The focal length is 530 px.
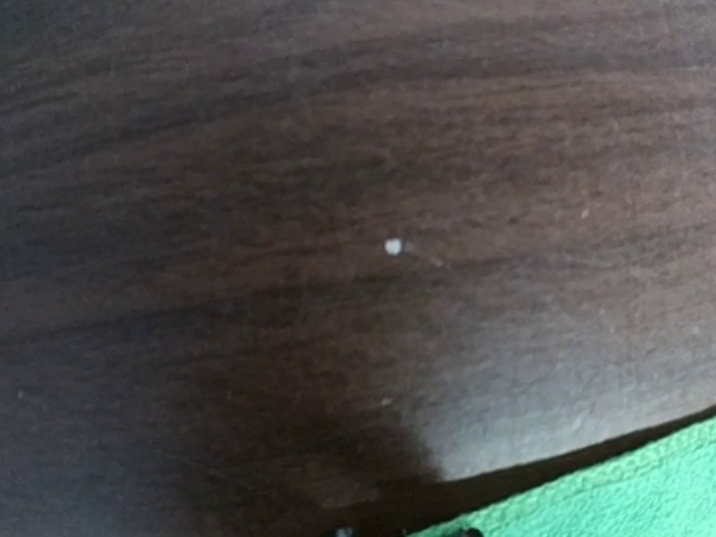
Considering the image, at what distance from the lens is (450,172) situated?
0.092m

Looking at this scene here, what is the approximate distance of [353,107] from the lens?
0.089 metres

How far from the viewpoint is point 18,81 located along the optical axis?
81 mm

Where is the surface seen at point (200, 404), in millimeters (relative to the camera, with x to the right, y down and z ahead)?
(-28, 24, 90)

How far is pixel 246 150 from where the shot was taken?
87 millimetres

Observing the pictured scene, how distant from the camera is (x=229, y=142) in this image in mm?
87

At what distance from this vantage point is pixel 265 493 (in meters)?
0.092

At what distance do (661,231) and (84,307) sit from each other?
112 millimetres

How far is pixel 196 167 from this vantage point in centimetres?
8.7

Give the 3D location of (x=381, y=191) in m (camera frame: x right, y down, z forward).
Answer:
(0.004, -0.013, 0.091)

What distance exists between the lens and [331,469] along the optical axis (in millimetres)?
93

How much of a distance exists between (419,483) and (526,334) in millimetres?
35

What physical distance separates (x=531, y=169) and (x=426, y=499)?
66 millimetres

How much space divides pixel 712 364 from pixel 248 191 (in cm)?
10.6

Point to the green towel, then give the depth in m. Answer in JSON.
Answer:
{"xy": [702, 513], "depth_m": 0.104}
